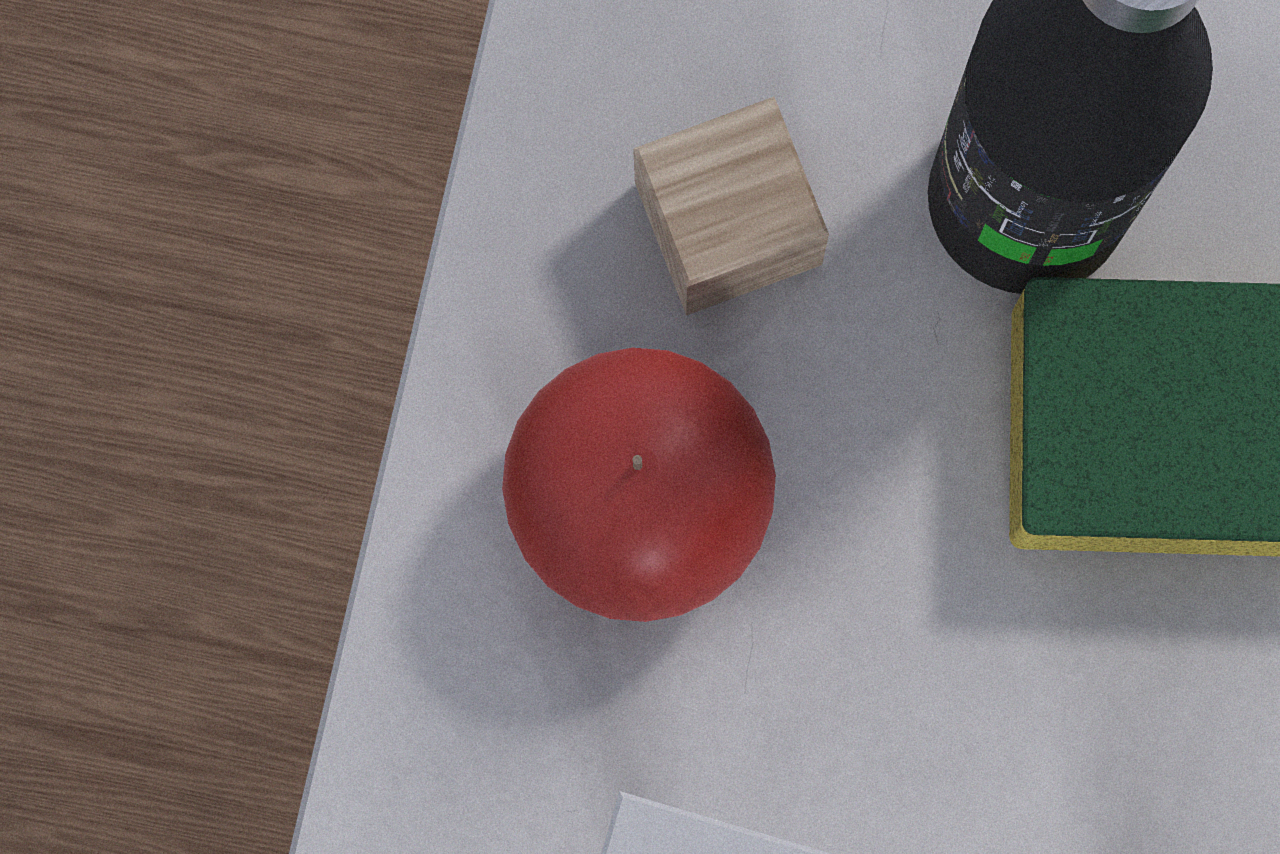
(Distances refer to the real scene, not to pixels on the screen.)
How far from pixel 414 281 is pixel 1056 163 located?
43.01 inches

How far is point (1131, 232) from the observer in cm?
89.0

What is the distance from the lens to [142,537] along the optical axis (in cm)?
179.0

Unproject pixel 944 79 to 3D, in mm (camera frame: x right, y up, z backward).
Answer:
(91, 104, -898)

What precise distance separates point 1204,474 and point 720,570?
13.9 cm

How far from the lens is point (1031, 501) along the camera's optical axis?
83.8 centimetres

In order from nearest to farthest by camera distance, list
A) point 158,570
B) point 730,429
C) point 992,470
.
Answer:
point 730,429, point 992,470, point 158,570

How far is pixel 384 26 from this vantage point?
6.037 ft

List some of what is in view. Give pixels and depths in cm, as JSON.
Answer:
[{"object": "block", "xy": [730, 205], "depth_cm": 84.9}]

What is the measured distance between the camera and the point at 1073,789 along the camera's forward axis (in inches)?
34.00

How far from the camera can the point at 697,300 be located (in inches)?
34.27

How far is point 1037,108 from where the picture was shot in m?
0.736

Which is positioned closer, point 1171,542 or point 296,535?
point 1171,542

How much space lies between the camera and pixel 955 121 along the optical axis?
0.805m

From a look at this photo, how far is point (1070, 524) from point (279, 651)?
100.4 cm

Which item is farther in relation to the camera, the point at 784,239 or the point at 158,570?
the point at 158,570

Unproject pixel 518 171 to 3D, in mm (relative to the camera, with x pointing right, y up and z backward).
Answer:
(-36, 76, -895)

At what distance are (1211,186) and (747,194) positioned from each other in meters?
0.146
